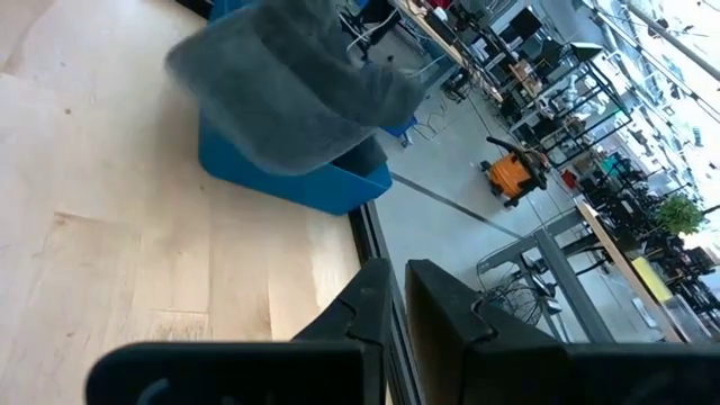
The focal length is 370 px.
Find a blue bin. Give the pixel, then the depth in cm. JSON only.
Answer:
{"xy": [293, 180], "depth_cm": 33.4}

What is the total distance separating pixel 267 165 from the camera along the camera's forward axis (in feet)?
0.963

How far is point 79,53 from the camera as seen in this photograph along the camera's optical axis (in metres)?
0.287

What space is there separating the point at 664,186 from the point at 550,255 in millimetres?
2109

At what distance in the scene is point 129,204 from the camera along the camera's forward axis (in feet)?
0.818

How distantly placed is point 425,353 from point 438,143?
354.4cm

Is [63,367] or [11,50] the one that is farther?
[11,50]

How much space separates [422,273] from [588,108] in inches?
191.90

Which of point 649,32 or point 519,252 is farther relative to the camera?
point 649,32

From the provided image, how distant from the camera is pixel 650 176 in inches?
139.51

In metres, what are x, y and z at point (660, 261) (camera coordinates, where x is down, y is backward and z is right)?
(0.322, -2.093, 1.733)

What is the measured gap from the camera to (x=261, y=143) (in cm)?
28.3

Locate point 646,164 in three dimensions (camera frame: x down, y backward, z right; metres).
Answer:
(-0.413, -3.611, 2.842)

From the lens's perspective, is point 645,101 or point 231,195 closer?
point 231,195

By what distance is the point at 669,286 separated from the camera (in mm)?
2042

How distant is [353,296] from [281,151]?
9.06 inches

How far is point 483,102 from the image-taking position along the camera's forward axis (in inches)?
193.58

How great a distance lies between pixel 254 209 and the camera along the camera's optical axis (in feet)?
1.071
